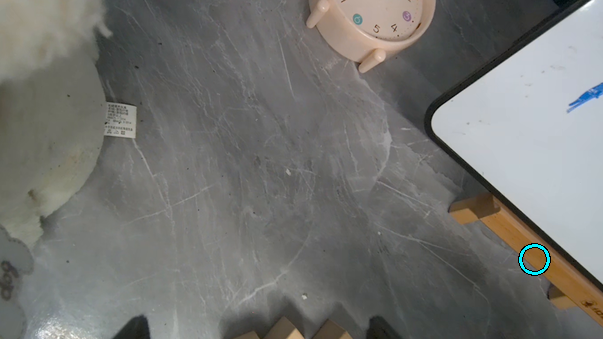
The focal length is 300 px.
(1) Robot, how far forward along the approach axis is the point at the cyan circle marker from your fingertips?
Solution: 14.2 cm
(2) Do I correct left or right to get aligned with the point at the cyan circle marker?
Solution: right
